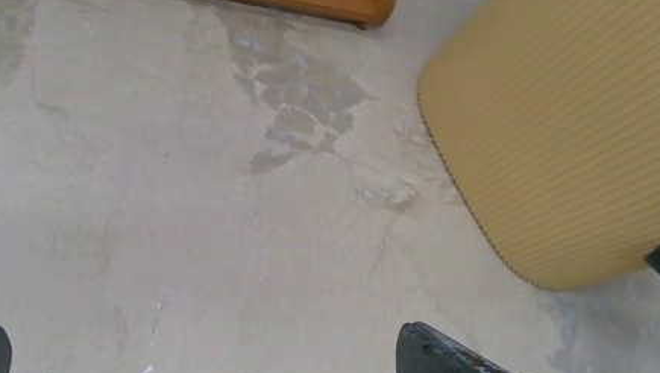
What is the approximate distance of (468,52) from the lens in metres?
0.452

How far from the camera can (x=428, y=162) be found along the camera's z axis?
18.72 inches

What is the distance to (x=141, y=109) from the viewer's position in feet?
1.253

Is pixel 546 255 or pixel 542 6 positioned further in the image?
pixel 546 255

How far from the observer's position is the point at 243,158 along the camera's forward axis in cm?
40.2

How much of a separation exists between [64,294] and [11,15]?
0.171m

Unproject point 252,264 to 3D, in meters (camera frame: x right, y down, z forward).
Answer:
(-0.046, 0.045, 0.375)

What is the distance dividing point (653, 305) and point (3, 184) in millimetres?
468

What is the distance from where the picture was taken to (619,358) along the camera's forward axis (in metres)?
0.486

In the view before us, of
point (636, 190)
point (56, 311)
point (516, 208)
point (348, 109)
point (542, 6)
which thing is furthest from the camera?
point (348, 109)

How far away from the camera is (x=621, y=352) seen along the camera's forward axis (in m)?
0.488

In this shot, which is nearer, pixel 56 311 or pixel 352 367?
pixel 56 311

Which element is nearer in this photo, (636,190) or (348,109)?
(636,190)

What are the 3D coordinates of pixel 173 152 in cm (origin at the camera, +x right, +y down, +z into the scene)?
(-9.3, -2.0, 38.1)

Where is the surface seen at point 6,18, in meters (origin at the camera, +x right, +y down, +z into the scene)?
(-0.188, -0.098, 0.363)

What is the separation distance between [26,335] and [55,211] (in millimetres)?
68

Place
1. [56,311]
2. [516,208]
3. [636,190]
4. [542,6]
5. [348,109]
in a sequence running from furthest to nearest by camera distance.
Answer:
[348,109]
[516,208]
[542,6]
[636,190]
[56,311]

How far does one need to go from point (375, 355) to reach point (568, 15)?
217mm

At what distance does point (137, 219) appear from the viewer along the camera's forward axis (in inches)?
13.87

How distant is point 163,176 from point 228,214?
1.74 inches

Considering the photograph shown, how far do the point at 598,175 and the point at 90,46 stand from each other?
300 mm

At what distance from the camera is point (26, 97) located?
0.349m

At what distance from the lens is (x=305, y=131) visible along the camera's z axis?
435 millimetres
